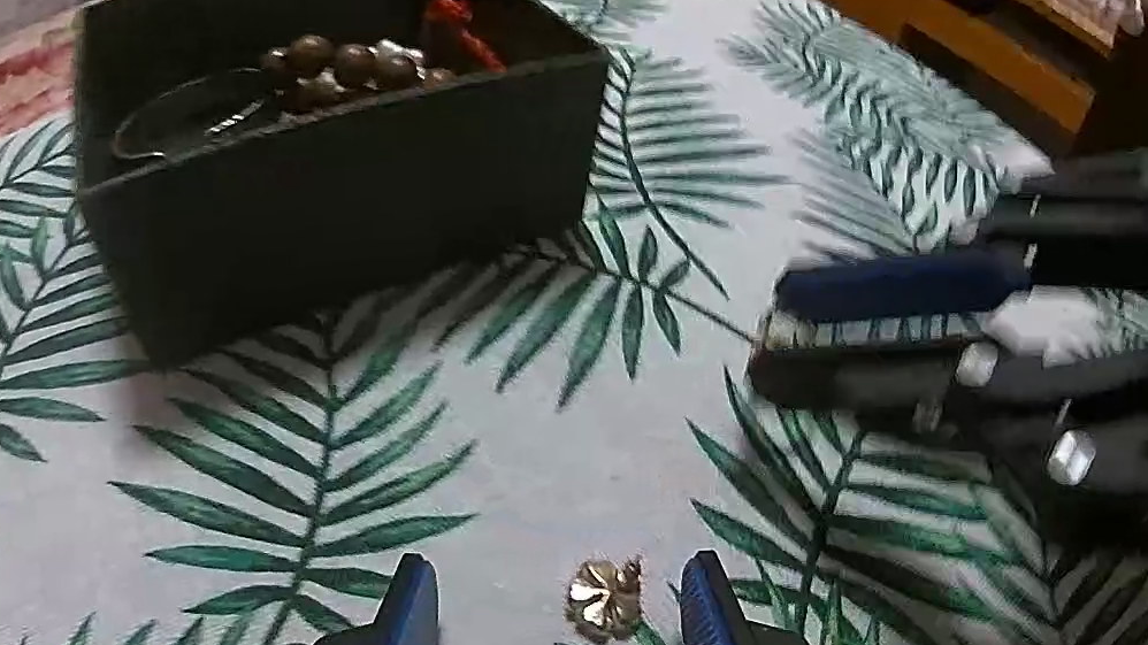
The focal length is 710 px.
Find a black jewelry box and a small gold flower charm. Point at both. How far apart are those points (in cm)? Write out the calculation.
Black jewelry box: at (290, 216), depth: about 14.5 cm
Small gold flower charm: at (604, 596), depth: about 13.5 cm
Offset across the image: about 10.4 cm
Depth offset = 14.5 - 13.5 = 1.0 cm
Straight-line distance = sqrt(offset across the image^2 + depth offset^2) = sqrt(10.4^2 + 1.0^2) = 10.4 cm
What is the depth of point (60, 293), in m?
0.168
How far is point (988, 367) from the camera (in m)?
0.109
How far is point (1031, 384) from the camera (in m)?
0.102
